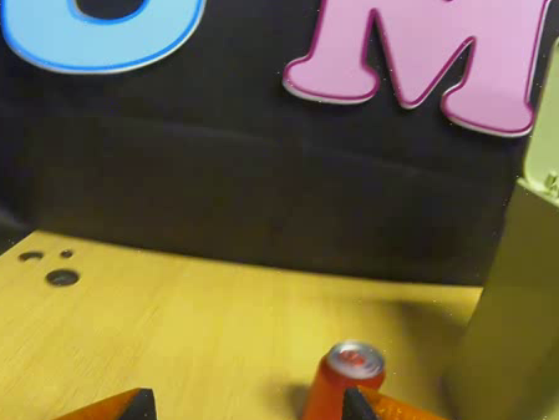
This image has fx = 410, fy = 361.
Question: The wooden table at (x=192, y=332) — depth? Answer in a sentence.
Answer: It's roughly 48.6 cm from the lens.

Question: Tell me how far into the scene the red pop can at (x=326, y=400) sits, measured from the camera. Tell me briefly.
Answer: Approximately 31.5 cm.

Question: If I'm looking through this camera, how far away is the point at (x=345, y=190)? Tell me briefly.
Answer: Estimated at 56.7 cm.

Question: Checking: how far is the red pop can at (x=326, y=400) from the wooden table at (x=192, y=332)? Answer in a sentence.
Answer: That's roughly 23.2 cm.

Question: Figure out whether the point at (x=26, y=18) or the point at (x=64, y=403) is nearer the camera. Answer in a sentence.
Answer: It looks like the point at (x=64, y=403) is nearer.

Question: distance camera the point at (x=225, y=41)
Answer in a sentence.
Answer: That's 45.9 cm.

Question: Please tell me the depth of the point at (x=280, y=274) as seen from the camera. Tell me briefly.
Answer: 67.0 cm.

